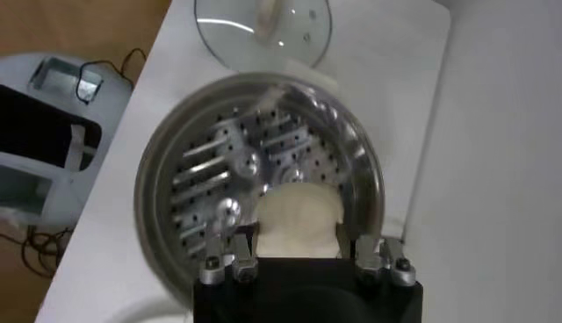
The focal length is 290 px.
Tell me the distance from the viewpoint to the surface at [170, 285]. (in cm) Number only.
30.6
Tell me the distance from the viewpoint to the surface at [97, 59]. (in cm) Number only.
124.3
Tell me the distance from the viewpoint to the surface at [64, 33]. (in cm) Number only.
122.3
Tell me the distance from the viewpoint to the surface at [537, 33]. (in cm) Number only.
46.7
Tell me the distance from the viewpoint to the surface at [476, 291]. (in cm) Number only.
41.8
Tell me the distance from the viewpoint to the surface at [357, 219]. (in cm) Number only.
38.3
